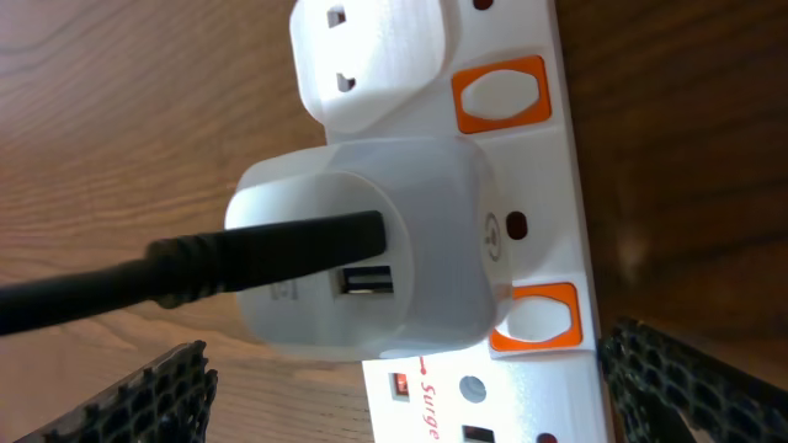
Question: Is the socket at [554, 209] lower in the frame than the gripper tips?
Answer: No.

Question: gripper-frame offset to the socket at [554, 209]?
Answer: 3.8 cm right, 3.5 cm up and 1.4 cm forward.

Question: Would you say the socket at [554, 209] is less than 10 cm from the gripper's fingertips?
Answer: Yes.

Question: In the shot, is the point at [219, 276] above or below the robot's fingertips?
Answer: Above.

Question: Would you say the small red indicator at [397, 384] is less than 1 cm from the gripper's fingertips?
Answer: No.

